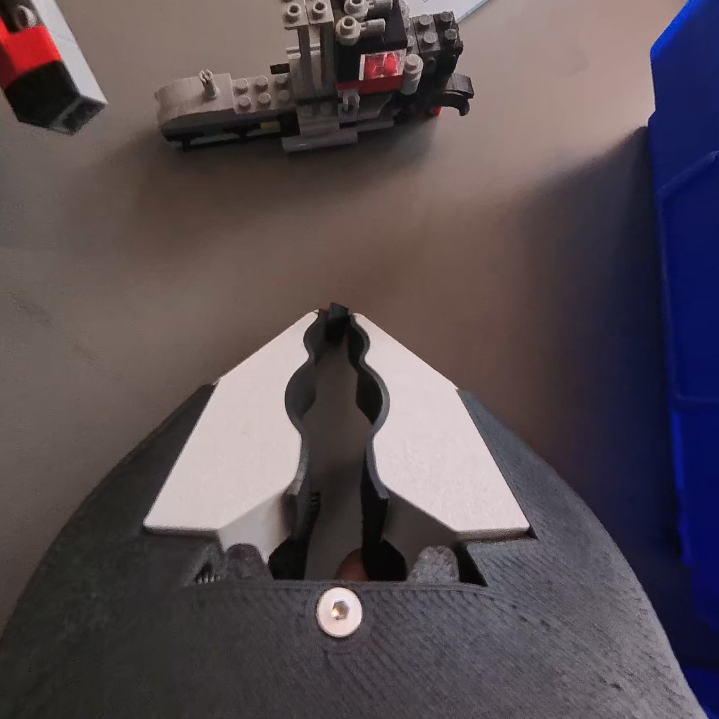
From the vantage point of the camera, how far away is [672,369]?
0.134 metres

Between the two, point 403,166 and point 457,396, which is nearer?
point 457,396

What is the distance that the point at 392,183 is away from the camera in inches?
6.55

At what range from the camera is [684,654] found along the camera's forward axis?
0.146m

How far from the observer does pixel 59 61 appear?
0.088 meters

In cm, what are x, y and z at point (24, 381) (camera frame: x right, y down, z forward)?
(-13.4, 0.8, 14.5)

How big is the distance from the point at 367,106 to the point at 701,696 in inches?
8.93

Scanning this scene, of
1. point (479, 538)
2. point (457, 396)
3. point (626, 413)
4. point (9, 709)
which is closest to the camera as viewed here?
point (9, 709)

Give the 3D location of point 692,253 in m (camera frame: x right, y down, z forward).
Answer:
(0.107, -0.035, 0.128)

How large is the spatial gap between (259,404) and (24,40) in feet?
0.341

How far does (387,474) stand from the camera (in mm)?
75

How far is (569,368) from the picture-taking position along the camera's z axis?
0.159 meters

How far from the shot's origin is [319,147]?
0.532 feet

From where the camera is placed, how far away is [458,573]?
0.208 feet

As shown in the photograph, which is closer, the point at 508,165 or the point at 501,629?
the point at 501,629

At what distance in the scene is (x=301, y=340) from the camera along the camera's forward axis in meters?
0.114

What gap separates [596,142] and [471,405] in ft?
0.515

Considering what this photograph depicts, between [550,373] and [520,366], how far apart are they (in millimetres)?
12

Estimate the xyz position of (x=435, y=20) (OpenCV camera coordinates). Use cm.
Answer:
(2.9, -12.9, 14.3)

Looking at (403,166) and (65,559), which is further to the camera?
(403,166)

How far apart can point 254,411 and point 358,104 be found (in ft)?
0.404

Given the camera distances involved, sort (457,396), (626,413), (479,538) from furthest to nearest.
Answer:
(626,413) > (457,396) > (479,538)

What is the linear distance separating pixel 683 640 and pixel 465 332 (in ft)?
0.445
